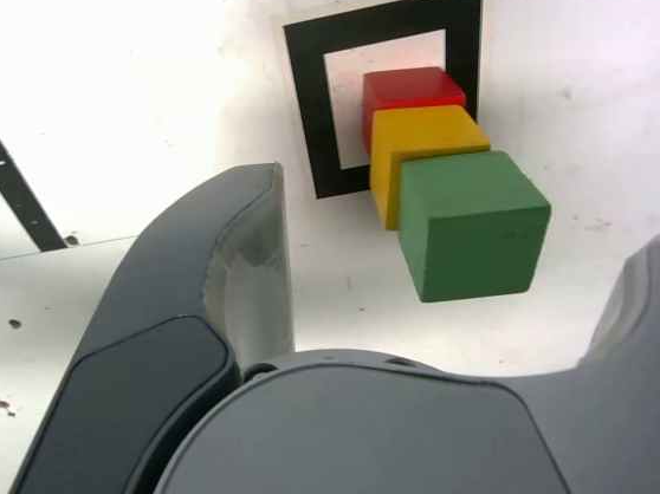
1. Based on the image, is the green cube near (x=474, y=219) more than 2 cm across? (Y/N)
Y
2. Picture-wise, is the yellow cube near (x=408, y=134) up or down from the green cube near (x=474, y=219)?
up
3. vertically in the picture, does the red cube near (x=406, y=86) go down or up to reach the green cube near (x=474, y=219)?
down
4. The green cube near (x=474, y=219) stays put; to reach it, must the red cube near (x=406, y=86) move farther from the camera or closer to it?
closer
